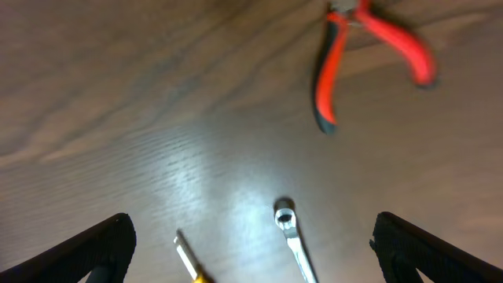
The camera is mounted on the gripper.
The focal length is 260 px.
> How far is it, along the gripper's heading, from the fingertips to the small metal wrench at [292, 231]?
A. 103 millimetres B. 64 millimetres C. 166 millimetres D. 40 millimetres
A
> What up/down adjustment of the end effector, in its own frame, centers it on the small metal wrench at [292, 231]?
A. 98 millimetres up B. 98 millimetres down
B
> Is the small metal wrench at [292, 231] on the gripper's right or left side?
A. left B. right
B
